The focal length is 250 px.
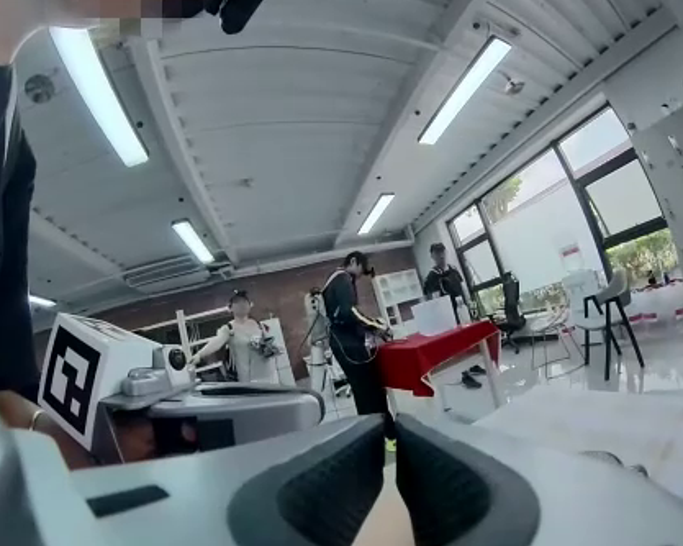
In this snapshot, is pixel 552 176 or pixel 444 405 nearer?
pixel 444 405

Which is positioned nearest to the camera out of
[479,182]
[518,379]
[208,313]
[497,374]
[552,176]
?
[497,374]

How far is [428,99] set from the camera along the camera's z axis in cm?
214.5

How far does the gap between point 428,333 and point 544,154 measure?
126.17 inches

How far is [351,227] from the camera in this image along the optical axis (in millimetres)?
4439

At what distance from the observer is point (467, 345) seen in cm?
135.7

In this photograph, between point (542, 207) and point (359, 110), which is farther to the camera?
point (542, 207)

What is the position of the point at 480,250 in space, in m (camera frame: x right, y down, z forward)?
(2.588, -0.475, 4.176)

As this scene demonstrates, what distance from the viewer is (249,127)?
6.930 feet

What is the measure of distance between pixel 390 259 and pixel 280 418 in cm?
499.1

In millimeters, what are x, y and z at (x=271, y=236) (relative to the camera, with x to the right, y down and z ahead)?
(-1229, -630, 4331)

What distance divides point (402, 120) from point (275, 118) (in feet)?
3.802

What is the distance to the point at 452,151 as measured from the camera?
3.096 m

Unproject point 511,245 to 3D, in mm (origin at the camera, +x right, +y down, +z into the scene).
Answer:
(2780, -516, 3484)

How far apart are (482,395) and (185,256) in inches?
180.84

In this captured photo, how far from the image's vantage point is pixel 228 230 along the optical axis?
3.767 metres

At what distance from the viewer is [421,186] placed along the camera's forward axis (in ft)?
12.849

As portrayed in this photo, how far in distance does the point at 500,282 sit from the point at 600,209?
2.079m

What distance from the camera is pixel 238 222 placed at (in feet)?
11.860

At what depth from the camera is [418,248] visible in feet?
16.330

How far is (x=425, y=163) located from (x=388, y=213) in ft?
4.654

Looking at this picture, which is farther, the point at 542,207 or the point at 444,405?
the point at 542,207

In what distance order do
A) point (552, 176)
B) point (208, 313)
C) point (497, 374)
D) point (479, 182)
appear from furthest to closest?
point (208, 313)
point (479, 182)
point (552, 176)
point (497, 374)
